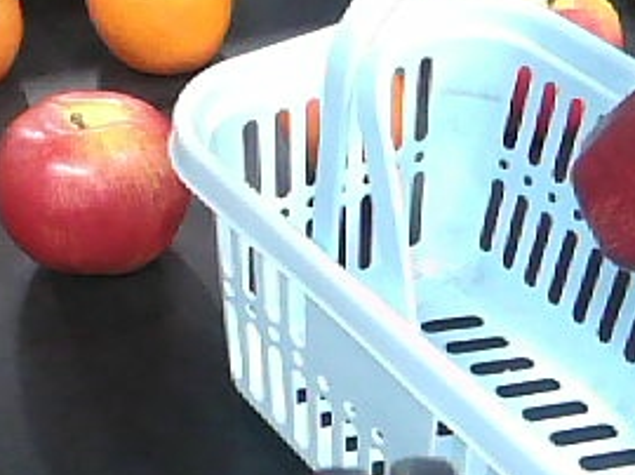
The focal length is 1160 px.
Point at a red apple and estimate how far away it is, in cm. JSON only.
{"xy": [88, 189], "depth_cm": 54.1}
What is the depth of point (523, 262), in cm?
57.9
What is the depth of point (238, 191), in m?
0.417
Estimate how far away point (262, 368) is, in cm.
48.8
